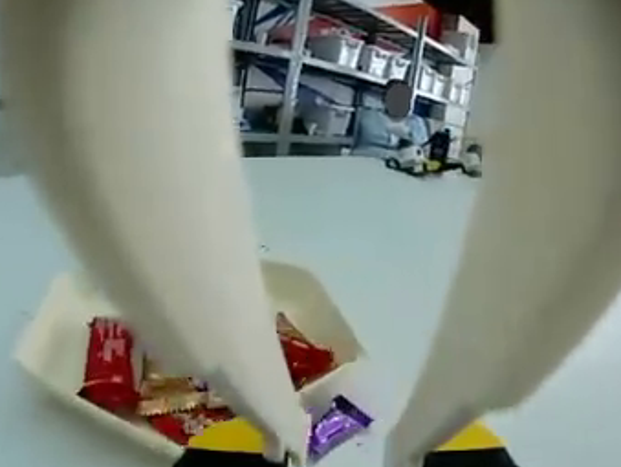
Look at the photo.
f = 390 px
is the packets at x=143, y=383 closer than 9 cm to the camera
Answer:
no
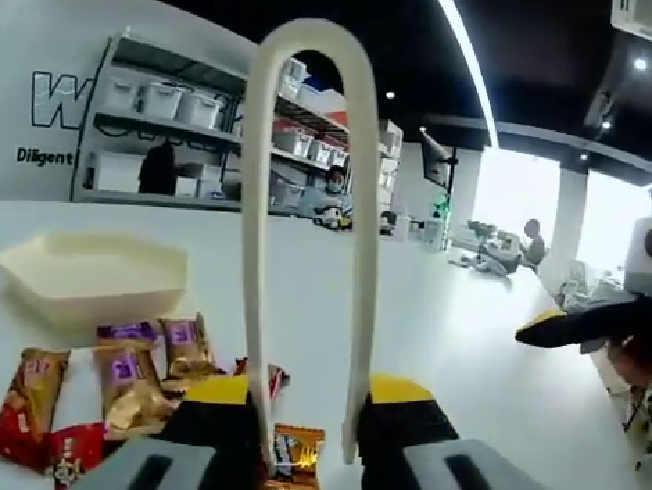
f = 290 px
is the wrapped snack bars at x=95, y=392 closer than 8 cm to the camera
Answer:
no
